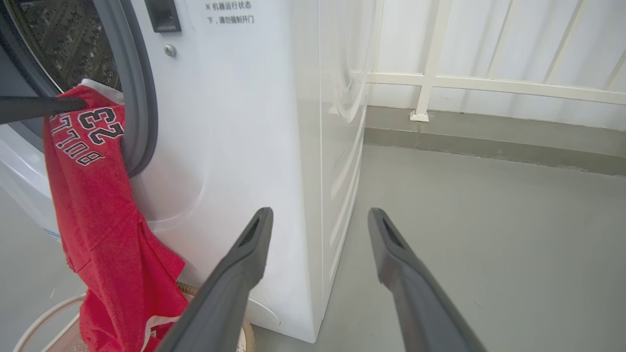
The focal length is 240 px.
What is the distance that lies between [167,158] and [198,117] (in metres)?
0.074

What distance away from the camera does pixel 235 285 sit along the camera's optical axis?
0.068m

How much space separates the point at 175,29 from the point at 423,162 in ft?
2.703

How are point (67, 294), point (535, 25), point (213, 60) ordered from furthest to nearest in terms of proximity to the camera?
point (535, 25) > point (67, 294) > point (213, 60)

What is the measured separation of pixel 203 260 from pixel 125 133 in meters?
0.165

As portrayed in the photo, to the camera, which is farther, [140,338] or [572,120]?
[572,120]

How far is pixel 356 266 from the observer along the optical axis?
497 mm

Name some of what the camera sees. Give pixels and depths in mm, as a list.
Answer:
- white railing [489,83]: 763 mm

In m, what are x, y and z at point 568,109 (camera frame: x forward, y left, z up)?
(0.848, -0.986, 0.252)

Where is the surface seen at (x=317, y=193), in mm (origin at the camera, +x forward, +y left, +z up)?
(211, -7, -16)

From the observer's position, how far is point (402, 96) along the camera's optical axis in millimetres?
923

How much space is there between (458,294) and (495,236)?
0.207 meters

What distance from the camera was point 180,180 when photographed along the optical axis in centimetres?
23.9

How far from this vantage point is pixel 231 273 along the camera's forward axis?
0.069m

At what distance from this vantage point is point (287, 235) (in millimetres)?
210

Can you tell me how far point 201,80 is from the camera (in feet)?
0.535

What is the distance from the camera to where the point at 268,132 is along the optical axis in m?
0.155

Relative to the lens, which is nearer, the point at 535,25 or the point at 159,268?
the point at 159,268
